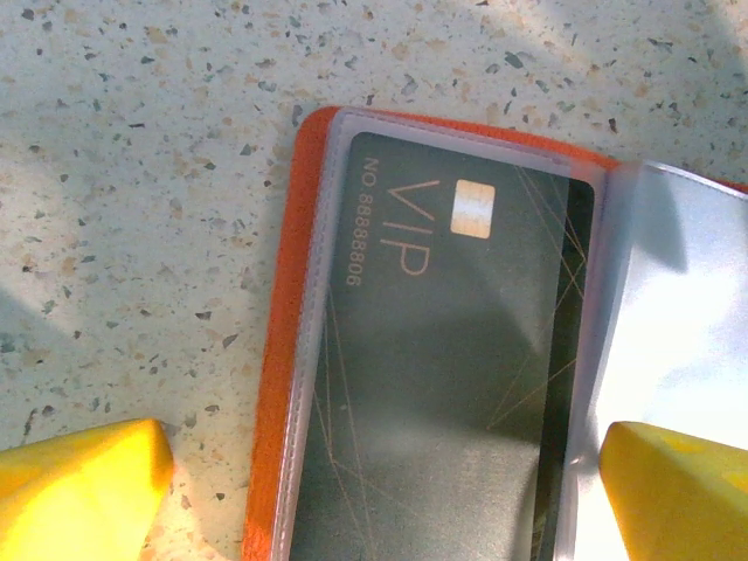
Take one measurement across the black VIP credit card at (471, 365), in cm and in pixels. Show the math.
Actual span ≈ 5.3 cm
Edge pixels: (322, 345), (572, 380)
Apparent span = sqrt((572 - 322)^2 + (380 - 345)^2) = 252 px
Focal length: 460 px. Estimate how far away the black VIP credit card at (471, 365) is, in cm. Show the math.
Distance from the camera = focal length * actual span / apparent span = 460 * 5.3 / 252 = 9.7 cm
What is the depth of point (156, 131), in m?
0.099
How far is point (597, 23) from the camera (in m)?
0.114
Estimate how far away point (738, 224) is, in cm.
10.1
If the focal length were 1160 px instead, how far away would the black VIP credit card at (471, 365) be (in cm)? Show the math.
Distance from the camera = focal length * actual span / apparent span = 1160 * 5.3 / 252 = 24.4 cm
